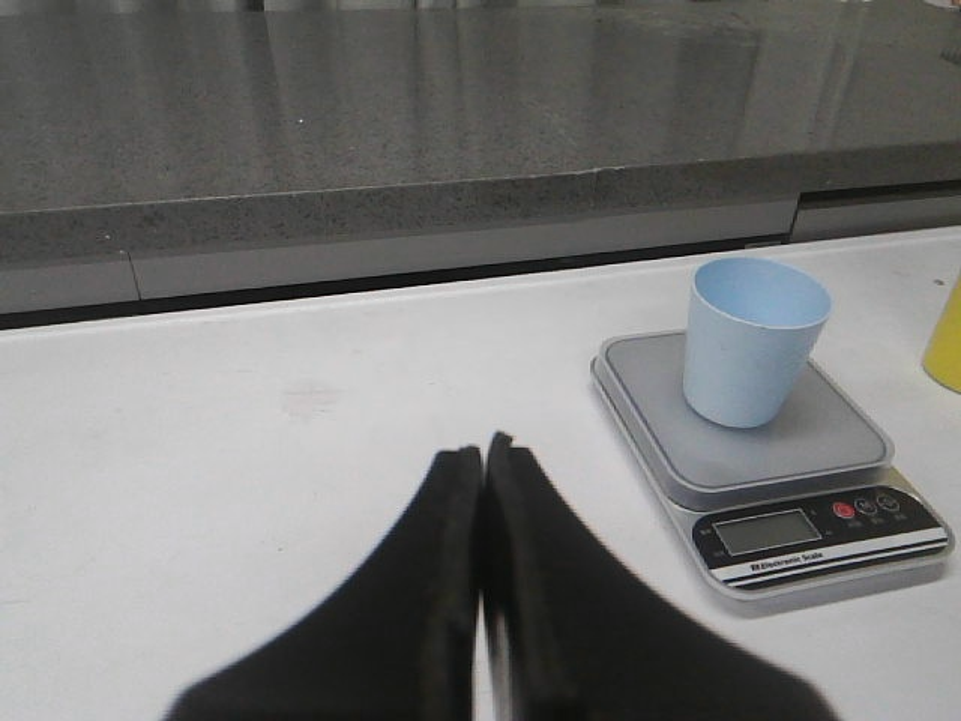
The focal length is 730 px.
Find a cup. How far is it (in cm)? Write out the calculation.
Pixel: (759, 311)
Endpoints: (729, 425), (770, 260)
Apparent span = √((770 − 729)² + (425 − 260)²) = 170 px
Real span ≈ 10.1 cm
Distance from the camera = focal length × real span / apparent span = 730 × 10.1 / 170 = 43.4 cm
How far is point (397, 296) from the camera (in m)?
0.62
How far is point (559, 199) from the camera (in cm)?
61.5
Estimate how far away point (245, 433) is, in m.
0.48
